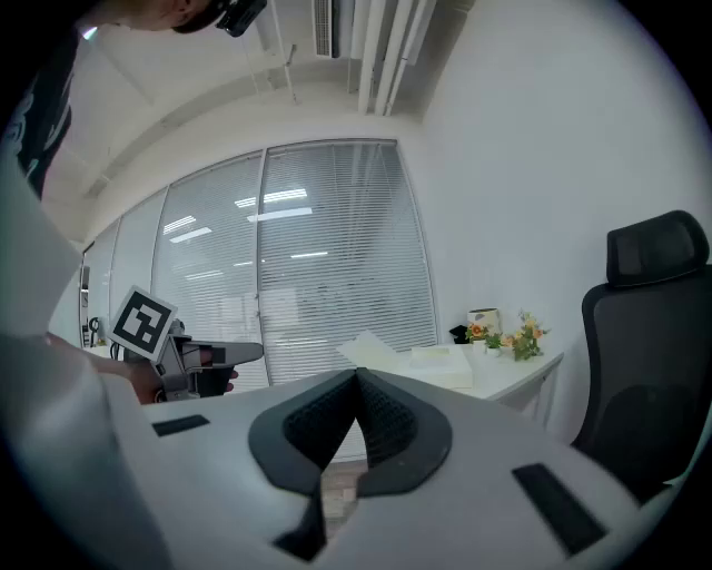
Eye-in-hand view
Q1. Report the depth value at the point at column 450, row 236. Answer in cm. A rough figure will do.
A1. Approximately 102 centimetres.

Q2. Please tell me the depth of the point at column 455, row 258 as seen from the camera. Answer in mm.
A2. Approximately 1013 millimetres.

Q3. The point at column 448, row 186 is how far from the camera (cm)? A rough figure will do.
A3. Approximately 101 centimetres.

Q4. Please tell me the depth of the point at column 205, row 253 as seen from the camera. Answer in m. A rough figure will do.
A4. Approximately 0.87 metres.

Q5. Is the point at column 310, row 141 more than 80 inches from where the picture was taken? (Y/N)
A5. N.

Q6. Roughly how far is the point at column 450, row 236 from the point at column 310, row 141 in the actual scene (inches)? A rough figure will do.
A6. Approximately 49 inches.

